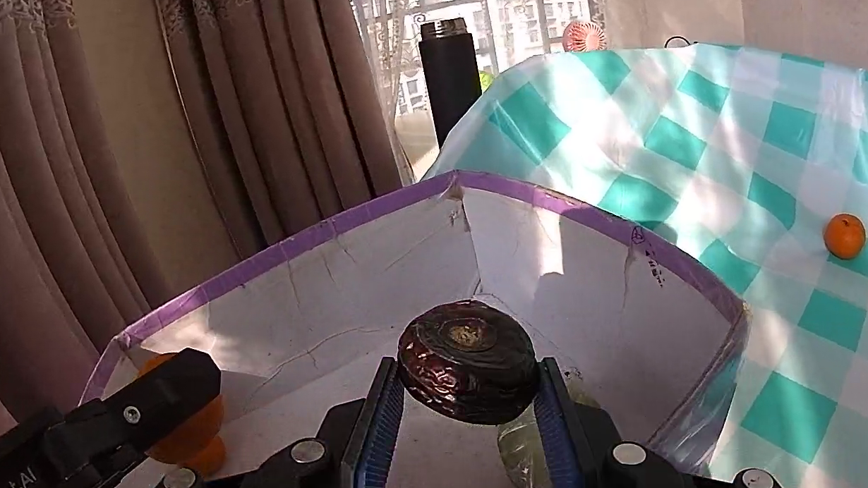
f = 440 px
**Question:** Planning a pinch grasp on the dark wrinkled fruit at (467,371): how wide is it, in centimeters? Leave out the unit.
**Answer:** 4.1

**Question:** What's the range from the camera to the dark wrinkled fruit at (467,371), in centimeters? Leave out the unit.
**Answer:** 10.7

